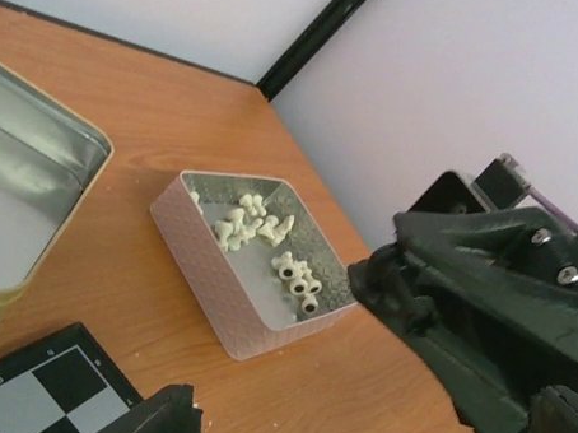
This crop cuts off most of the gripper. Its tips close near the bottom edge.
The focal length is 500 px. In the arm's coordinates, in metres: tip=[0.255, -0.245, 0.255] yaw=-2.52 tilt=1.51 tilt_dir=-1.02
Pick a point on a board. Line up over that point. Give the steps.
Board: at (45, 397)
Spot straight below the gripper: below the image
Offset right in the image ≈ -0.031 m
Offset up in the image ≈ 0.127 m
Image right, in the arm's axes = (cos(yaw), sin(yaw)) = (cos(-2.52), sin(-2.52)) = (-0.813, -0.582)
Image up, in the arm's axes = (-sin(yaw), cos(yaw)) = (0.582, -0.813)
Move = offset right * image right + offset up * image up = -0.031 * (-0.813, -0.582) + 0.127 * (0.582, -0.813) = (0.099, -0.085) m
New position = tip + move = (0.255, -0.245) + (0.099, -0.085) = (0.354, -0.330) m
Distance to move = sqrt(0.099^2 + (-0.085)^2) = 0.130 m
Lined up before moving (within 0.02 m)? 0.130 >= 0.02, so no
